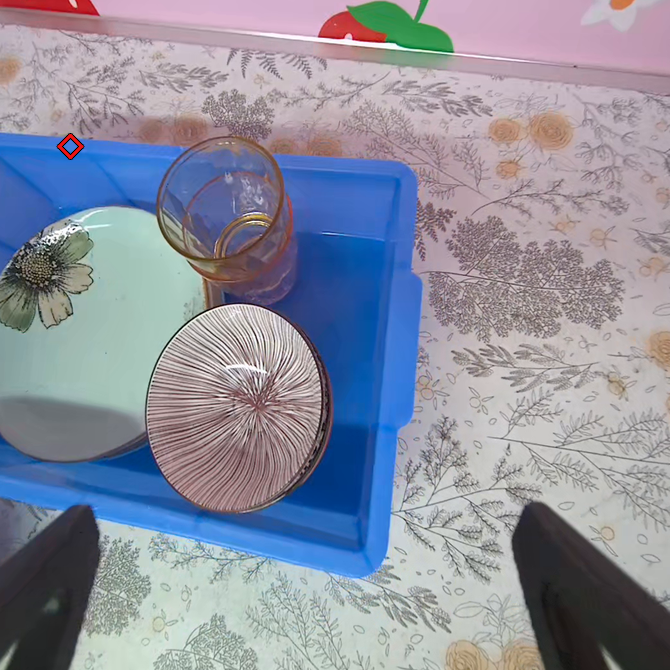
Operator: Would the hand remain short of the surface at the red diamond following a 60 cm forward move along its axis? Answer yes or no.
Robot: no
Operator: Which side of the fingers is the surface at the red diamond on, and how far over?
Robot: 18.5 cm left
